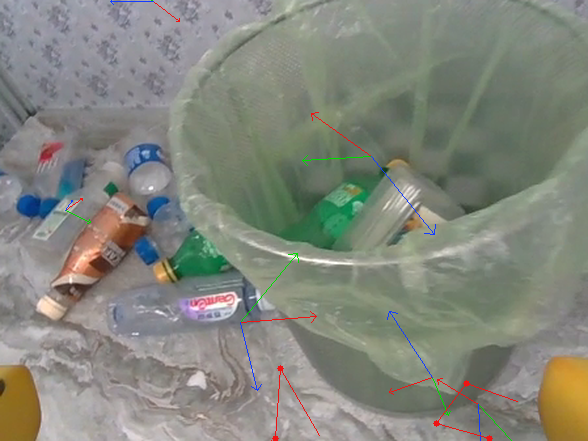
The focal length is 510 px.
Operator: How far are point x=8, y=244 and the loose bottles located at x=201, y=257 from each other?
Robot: Approx. 34.0 centimeters
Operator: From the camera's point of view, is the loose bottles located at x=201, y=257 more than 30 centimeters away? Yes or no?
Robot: Yes
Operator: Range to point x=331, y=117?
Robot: Approx. 46.0 centimeters
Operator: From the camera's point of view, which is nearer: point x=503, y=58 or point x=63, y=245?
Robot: Point x=503, y=58
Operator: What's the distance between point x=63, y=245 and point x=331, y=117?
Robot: Approx. 37.8 centimeters
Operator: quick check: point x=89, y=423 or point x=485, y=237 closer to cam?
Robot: Point x=485, y=237
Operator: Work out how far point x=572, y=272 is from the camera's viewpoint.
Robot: Approx. 22.2 centimeters
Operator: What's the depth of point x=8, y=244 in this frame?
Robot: Approx. 71.9 centimeters
